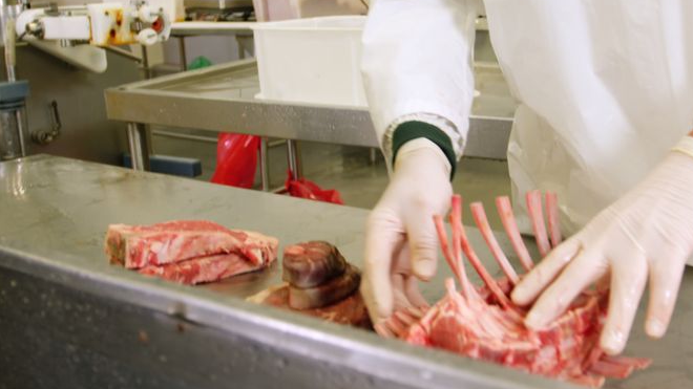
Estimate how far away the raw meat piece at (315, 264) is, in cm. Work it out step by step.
Edges: (281, 265), (350, 265)
Physical size ≈ 8.8 cm
Size in pixels = 350 - 281 = 69 px
Focal length ≈ 830 px
Distance from the camera = focal length · physical size / size in pixels = 830 · 8.8 / 69 = 105.9 cm
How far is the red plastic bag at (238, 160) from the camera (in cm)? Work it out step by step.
Edges: (242, 133), (233, 186)
Physical size ≈ 19.2 cm
Size in pixels = √((242 - 233)² + (186 - 133)²) = 54 px
Distance from the camera = focal length · physical size / size in pixels = 830 · 19.2 / 54 = 295.1 cm
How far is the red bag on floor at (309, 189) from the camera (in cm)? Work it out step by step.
Edges: (285, 179), (343, 203)
Physical size ≈ 18.1 cm
Size in pixels = √((343 - 285)² + (203 - 179)²) = 63 px
Distance from the camera = focal length · physical size / size in pixels = 830 · 18.1 / 63 = 238.5 cm
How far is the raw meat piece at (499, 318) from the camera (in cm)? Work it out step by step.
Edges: (388, 322), (648, 363)
Physical size ≈ 27.4 cm
Size in pixels = √((648 - 388)² + (363 - 322)²) = 263 px
Distance from the camera = focal length · physical size / size in pixels = 830 · 27.4 / 263 = 86.5 cm
